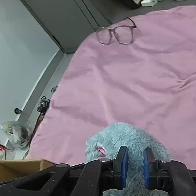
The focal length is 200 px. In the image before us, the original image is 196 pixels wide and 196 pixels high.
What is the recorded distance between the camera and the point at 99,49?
1.775ft

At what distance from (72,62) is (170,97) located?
0.342 metres

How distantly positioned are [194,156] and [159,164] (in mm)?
191

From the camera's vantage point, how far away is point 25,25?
1.435 m

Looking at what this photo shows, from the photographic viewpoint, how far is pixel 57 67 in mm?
1671

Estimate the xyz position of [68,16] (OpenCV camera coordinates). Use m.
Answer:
(-0.226, -0.577, 1.350)

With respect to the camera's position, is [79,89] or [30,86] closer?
[79,89]

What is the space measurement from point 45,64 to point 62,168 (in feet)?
5.275

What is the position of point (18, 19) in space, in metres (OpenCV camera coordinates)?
(-0.635, -0.589, 1.381)

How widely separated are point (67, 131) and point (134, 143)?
31.1 centimetres

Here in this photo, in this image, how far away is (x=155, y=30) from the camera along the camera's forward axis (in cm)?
45.4

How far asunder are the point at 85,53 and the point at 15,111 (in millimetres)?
1029

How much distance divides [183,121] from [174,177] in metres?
0.243

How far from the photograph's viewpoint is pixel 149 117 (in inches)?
13.33

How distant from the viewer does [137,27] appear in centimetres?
48.9

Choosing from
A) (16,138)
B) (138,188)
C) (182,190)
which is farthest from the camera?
(16,138)

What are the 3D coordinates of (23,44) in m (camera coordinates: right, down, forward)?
(-0.585, -0.404, 1.442)

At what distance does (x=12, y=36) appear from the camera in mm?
1364

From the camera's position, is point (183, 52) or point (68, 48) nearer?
point (183, 52)

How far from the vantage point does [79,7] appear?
4.072 ft

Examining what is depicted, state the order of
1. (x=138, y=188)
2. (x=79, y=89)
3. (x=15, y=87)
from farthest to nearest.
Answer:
1. (x=15, y=87)
2. (x=79, y=89)
3. (x=138, y=188)

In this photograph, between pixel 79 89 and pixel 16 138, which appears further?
pixel 16 138

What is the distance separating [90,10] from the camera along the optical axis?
4.023 ft
